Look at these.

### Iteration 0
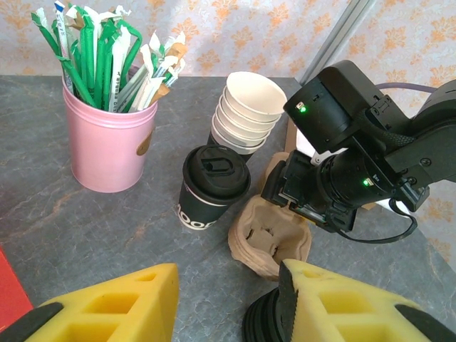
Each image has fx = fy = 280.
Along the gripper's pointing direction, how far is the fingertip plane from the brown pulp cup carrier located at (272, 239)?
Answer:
about 26.5 centimetres

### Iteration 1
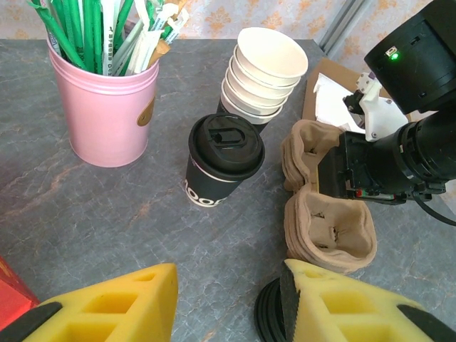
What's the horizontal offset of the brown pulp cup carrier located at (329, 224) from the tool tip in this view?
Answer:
right: 14.2 centimetres
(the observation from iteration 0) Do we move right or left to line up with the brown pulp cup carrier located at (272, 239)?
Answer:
right

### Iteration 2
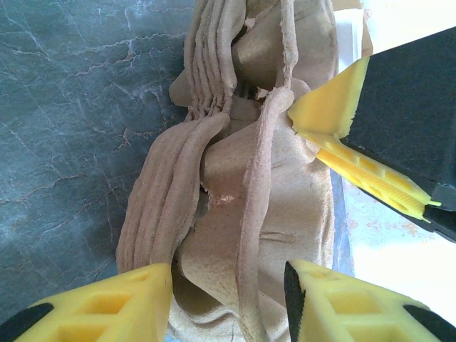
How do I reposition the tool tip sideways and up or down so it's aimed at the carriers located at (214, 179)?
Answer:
left: 0.6 centimetres, up: 1.8 centimetres

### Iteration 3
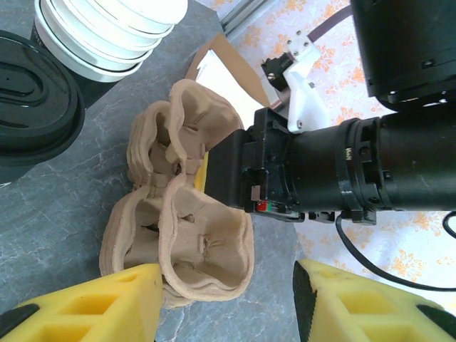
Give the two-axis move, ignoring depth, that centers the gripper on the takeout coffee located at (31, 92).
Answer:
left: 11.8 centimetres, up: 4.2 centimetres
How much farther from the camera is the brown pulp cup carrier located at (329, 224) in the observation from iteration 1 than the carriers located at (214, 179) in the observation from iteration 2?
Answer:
27.3 centimetres
